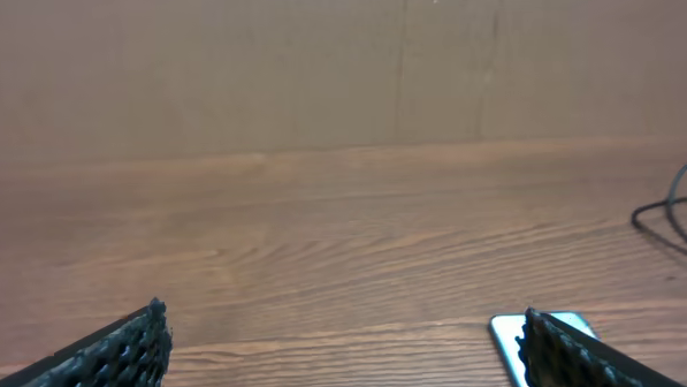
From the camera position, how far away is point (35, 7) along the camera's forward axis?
0.497 meters

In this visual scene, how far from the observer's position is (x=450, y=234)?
1.349ft

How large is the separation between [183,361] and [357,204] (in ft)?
0.854

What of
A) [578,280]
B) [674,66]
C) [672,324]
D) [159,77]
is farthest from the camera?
[674,66]

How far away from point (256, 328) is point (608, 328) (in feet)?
0.941

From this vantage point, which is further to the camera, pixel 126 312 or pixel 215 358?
pixel 126 312

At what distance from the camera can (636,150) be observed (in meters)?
0.597

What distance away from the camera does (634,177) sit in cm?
51.6

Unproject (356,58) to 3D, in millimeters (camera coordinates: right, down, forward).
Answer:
(20, -206, 570)

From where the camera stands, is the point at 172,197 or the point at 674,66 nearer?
the point at 172,197

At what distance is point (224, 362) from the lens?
280 millimetres

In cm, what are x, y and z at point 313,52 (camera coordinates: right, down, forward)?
(-4.4, -21.0, 55.9)

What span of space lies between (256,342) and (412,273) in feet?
0.510

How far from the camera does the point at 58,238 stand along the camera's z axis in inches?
16.60

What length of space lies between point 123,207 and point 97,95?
20.1 centimetres

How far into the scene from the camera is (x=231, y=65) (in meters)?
0.555

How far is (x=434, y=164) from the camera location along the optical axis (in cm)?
56.6

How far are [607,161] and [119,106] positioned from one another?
2.449 ft

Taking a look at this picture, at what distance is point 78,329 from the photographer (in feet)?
1.017

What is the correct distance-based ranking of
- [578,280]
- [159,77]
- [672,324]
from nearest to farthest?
[672,324] < [578,280] < [159,77]

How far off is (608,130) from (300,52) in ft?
1.872

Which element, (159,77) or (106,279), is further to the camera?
(159,77)

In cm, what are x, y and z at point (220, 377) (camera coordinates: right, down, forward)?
(-8.9, 13.3, 26.9)
